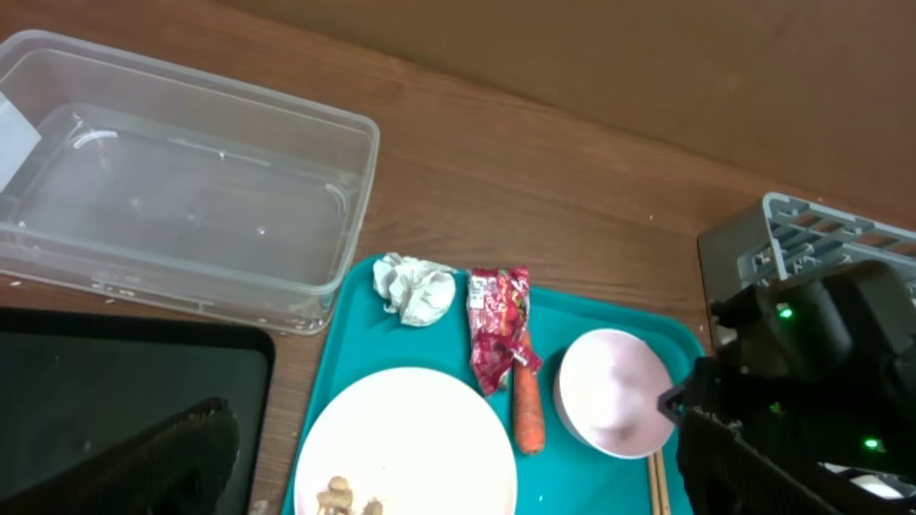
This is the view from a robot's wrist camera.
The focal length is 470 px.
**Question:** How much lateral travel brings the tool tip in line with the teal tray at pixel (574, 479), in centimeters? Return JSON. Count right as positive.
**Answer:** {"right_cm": 11.0}

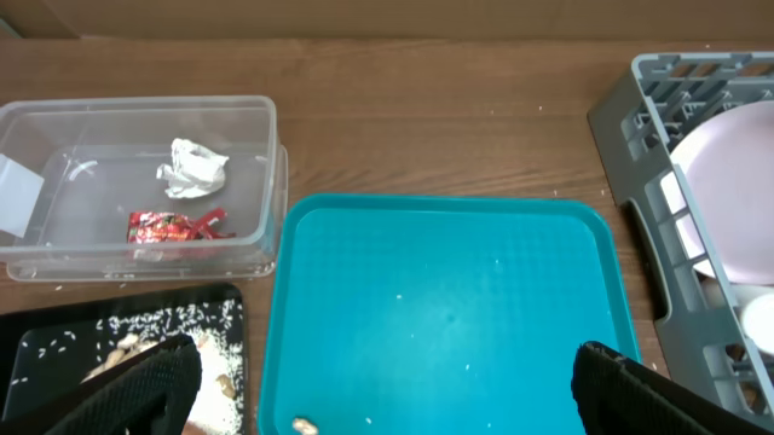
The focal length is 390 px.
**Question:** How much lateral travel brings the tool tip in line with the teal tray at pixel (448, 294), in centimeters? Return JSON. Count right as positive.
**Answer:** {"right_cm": 7.1}

